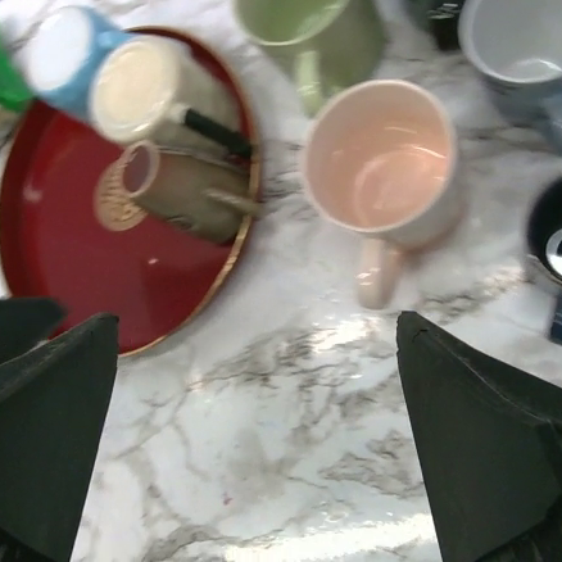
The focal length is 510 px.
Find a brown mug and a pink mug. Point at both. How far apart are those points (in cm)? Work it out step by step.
Brown mug: pixel (200, 195), depth: about 35.3 cm
Pink mug: pixel (380, 158), depth: about 36.2 cm
Difference in the image plane: about 13.1 cm
Depth difference = 36.2 - 35.3 = 0.9 cm
Distance = sqrt(difference in the image plane^2 + depth difference^2) = sqrt(13.1^2 + 0.9^2) = 13.1 cm
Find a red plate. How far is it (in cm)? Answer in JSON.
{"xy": [152, 273], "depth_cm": 43.8}
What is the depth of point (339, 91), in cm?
36.7
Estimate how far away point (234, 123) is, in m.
0.407
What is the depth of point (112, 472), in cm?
43.1
